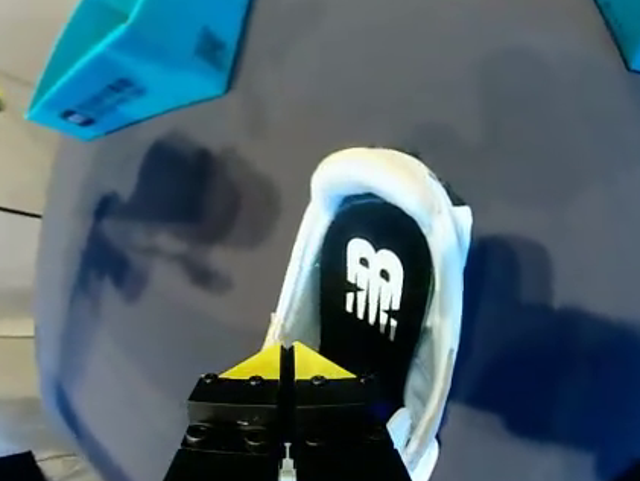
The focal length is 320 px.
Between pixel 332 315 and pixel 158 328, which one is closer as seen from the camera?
pixel 332 315

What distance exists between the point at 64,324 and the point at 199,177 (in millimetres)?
428

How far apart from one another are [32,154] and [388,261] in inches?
65.27

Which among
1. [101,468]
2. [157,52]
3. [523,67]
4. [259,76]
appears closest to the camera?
[523,67]

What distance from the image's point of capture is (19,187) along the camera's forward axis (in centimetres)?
94.2

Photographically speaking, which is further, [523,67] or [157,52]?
[157,52]

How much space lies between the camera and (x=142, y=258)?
0.340m

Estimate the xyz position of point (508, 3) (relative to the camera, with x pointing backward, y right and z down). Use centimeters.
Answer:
(-19.5, 18.1, -21.0)

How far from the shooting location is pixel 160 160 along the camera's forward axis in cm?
34.7

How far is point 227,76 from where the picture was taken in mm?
307

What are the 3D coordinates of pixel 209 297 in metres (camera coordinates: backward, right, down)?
(-0.289, -0.105, 0.055)

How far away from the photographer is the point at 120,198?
378 millimetres

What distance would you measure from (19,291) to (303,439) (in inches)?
69.46

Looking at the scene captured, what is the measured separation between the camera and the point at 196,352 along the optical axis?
288 millimetres

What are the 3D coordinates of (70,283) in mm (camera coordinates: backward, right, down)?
(-432, -431, 82)

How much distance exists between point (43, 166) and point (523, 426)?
5.793ft

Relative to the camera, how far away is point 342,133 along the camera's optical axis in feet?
0.825

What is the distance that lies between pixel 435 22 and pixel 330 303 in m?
0.253

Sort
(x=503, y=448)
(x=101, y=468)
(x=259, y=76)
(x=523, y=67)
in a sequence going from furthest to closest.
(x=101, y=468) > (x=259, y=76) > (x=523, y=67) > (x=503, y=448)

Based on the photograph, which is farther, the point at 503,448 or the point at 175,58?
the point at 175,58

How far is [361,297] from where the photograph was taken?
166 mm

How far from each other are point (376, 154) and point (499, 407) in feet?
0.634

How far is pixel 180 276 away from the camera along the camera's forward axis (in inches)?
12.16
